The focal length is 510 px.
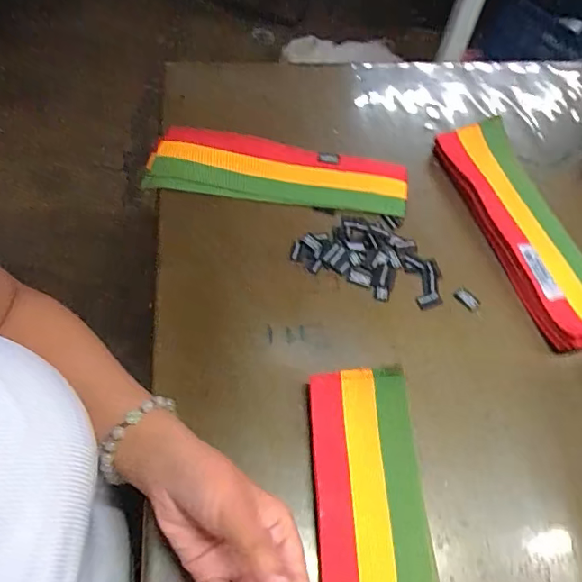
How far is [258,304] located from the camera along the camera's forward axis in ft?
1.61

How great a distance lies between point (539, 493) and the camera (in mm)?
407

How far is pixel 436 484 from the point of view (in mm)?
404

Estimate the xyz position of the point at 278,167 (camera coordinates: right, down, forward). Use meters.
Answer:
(-0.014, -0.141, 0.578)

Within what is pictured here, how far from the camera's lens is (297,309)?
0.49 metres

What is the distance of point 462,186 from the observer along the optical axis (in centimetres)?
56.4

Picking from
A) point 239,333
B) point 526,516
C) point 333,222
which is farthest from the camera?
point 333,222

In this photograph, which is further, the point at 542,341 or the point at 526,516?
the point at 542,341

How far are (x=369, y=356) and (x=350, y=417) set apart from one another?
0.07 metres

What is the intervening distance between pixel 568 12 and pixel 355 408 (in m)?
2.32

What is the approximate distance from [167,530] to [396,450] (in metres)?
0.18

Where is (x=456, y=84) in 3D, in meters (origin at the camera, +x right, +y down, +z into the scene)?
(0.226, -0.282, 0.694)

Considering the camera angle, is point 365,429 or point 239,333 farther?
point 239,333

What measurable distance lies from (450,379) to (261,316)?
0.591 feet

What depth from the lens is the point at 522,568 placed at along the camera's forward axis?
375 mm

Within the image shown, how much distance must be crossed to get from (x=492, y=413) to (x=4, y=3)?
1.959ft

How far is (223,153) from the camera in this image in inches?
22.91

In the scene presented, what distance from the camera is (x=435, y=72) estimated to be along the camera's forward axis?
686 mm

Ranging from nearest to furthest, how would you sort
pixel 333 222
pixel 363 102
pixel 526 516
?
pixel 526 516 < pixel 333 222 < pixel 363 102

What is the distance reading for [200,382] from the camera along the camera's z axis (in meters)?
0.44

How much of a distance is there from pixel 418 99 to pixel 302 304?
15.20 inches

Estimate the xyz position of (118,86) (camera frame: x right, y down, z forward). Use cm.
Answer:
(-19.1, -22.6, 56.3)
